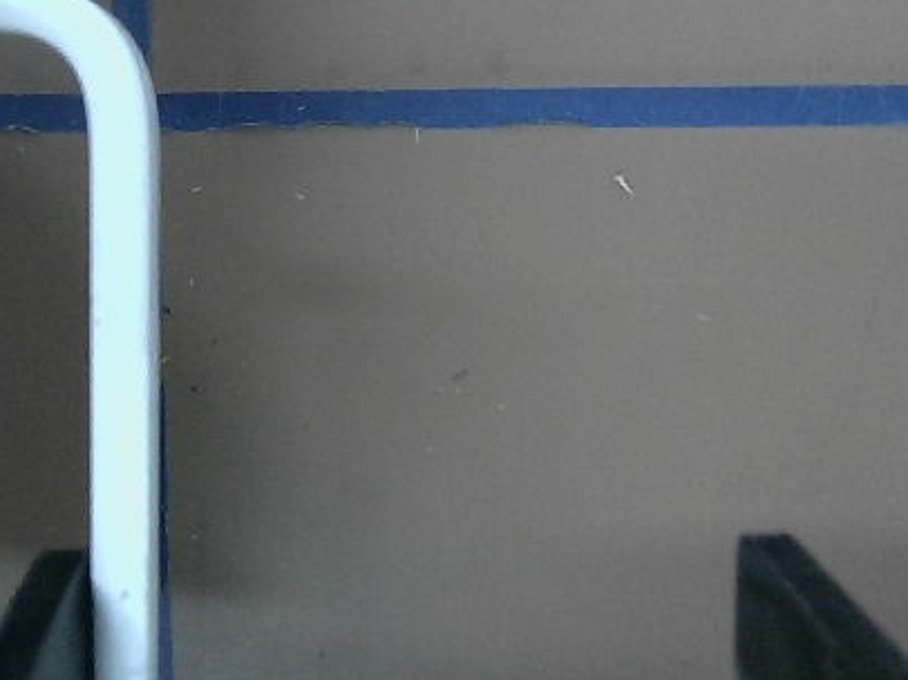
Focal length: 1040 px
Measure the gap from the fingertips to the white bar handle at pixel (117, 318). My estimate: 6.1 cm.
